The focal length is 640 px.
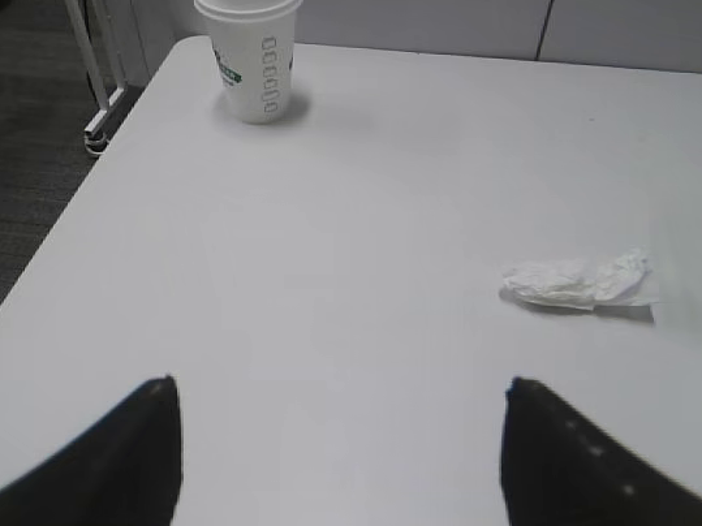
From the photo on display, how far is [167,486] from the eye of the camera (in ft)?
0.36

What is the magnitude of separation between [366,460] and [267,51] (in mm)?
343

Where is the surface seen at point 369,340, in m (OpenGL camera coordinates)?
(0.012, -0.051, -0.423)

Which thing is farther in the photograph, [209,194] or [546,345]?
[209,194]

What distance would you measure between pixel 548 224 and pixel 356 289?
0.557ft

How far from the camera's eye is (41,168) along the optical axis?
5.332 feet

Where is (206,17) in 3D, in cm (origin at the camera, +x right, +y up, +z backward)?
(-11.8, 20.1, -52.1)

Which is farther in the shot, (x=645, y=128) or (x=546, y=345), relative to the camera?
(x=645, y=128)

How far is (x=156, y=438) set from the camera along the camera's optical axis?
104mm

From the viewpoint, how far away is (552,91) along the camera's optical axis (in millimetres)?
648

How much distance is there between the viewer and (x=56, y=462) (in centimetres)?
8.7

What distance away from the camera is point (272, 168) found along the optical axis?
0.55m

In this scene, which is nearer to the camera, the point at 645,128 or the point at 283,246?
the point at 283,246

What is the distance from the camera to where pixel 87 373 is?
1.298ft

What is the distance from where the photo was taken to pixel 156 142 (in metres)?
0.57

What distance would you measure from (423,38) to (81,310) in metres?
0.45

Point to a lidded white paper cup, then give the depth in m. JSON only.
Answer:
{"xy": [248, 42], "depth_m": 0.520}

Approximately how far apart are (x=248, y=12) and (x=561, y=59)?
35.0 cm
